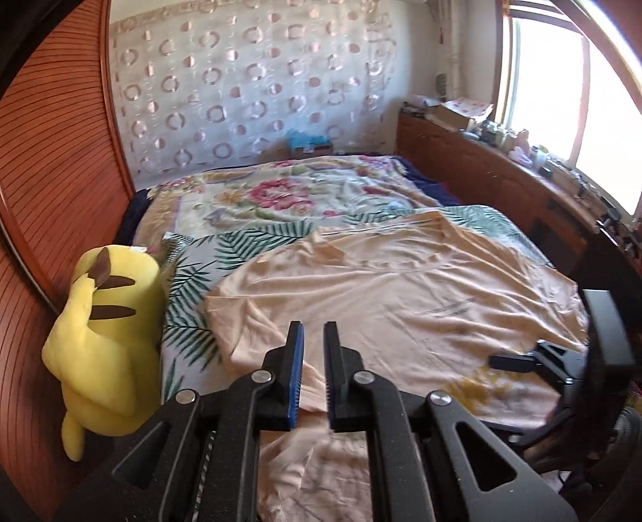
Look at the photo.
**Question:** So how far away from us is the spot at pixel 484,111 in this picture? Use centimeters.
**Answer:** 123.9

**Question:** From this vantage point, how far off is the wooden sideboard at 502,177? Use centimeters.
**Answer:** 111.0

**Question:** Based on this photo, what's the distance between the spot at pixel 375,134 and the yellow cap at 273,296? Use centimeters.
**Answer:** Not in the image

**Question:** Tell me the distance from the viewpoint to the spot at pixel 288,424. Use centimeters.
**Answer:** 6.3

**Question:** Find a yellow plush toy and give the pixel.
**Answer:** 108,321

